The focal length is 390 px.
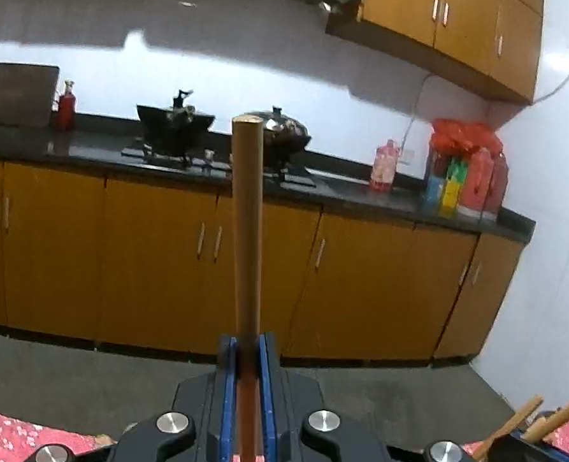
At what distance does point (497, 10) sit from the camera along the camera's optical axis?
155.6 centimetres

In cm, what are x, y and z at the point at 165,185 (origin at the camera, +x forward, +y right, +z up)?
(123.6, -38.6, 15.2)

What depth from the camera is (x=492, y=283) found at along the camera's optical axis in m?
1.77

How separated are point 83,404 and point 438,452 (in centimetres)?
134.8

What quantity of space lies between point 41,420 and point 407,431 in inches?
52.62

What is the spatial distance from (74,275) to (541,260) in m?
2.07

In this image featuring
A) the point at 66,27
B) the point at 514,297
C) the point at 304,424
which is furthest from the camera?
the point at 514,297

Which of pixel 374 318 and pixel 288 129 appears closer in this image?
pixel 288 129

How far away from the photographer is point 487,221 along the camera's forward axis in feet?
5.92

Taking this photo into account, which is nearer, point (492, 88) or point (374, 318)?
point (374, 318)

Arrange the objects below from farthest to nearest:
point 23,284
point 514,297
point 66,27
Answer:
point 514,297, point 66,27, point 23,284

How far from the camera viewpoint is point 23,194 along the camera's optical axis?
1.10m

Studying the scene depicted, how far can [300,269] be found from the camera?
146.5cm

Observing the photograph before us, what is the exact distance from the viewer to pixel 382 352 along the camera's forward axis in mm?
1720

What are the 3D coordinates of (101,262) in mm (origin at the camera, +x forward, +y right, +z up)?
(1258, -632, -108)

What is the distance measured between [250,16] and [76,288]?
141.3 centimetres

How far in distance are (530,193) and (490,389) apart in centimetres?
104.5

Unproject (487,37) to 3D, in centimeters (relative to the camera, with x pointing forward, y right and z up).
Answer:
(158.7, 101.8, 95.4)

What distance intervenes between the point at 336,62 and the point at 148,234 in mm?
1240

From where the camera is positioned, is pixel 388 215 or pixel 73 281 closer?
pixel 73 281

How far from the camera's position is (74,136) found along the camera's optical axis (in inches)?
56.07

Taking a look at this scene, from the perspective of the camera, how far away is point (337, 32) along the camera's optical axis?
171.4cm

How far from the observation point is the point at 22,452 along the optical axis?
0.29m
